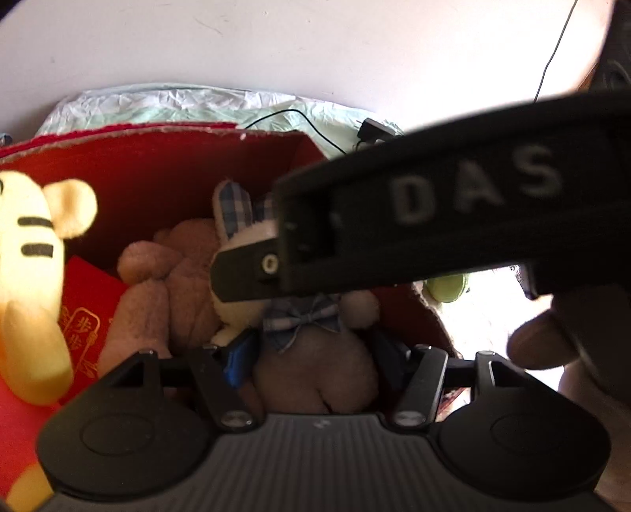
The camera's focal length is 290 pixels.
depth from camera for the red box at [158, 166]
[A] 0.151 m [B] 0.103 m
[A]
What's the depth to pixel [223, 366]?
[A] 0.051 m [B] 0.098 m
[B]
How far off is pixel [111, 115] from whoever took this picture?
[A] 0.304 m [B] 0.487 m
[A]
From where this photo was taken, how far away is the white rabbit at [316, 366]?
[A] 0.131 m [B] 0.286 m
[A]
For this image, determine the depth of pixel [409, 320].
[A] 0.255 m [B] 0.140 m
[B]
